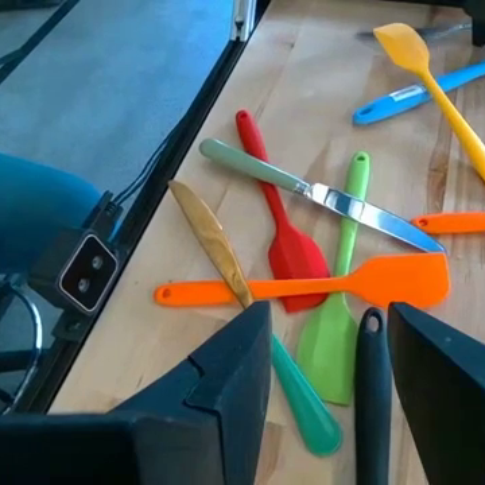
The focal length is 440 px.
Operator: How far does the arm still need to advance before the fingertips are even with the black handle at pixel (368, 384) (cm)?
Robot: ~12.9cm
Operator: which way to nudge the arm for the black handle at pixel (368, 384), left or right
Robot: right
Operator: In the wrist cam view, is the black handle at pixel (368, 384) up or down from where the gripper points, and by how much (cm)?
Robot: 12.4cm down
